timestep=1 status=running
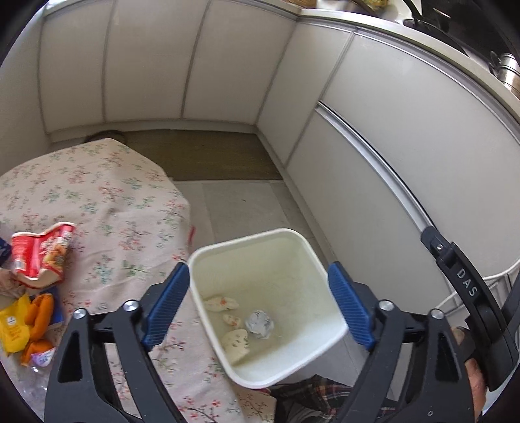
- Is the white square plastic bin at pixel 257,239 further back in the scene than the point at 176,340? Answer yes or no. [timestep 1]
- yes
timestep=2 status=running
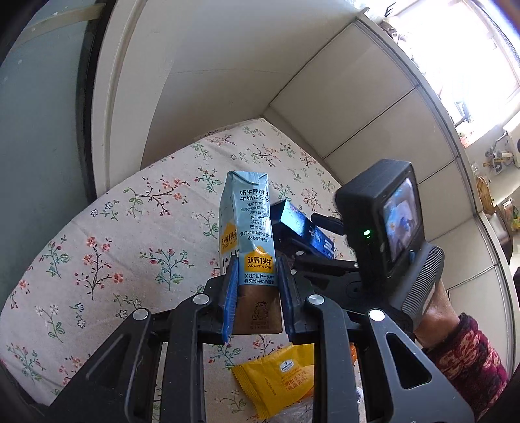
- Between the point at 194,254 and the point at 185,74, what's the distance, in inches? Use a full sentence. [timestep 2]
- The point at 194,254 and the point at 185,74 sit about 13.0 inches from each other.
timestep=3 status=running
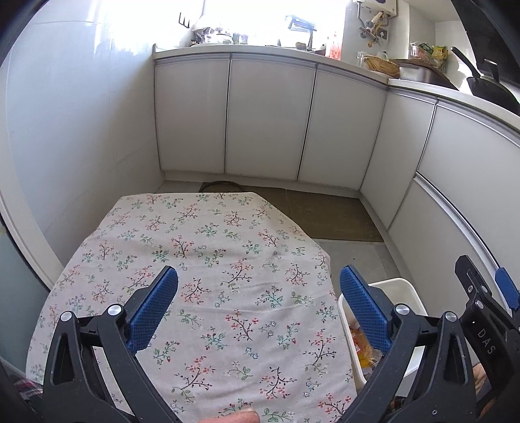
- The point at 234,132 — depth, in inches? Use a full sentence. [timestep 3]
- From the lens, the point at 234,132 is about 36.7 inches away.
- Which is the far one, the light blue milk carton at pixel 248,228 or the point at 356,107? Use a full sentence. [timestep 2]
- Looking at the light blue milk carton at pixel 248,228 and the point at 356,107, the one further back is the point at 356,107.
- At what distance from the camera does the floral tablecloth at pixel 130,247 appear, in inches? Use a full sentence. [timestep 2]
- The estimated depth of the floral tablecloth at pixel 130,247 from the camera is 6.7 inches.
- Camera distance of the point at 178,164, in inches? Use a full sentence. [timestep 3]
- The photo places the point at 178,164 at a depth of 41.3 inches.
